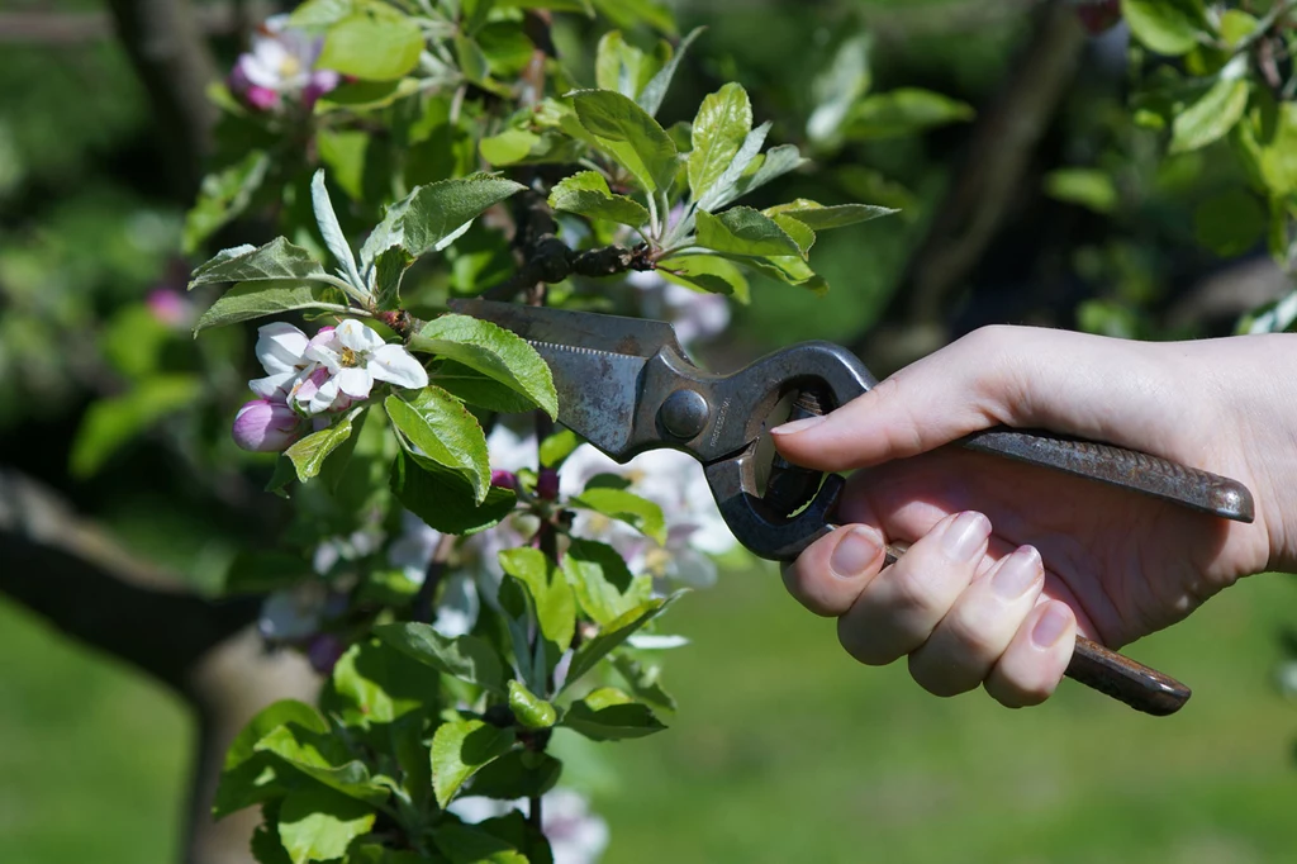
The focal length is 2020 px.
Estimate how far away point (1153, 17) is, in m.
0.617
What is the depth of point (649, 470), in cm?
64.9
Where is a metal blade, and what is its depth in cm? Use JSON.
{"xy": [576, 328], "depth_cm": 55.0}
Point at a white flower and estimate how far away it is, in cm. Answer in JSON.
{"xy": [352, 368], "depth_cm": 48.6}
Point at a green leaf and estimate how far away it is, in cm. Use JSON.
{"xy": [435, 214], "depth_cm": 48.8}
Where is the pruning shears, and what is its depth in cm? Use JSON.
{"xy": [796, 501], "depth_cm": 56.9}
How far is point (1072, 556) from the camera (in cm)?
62.6
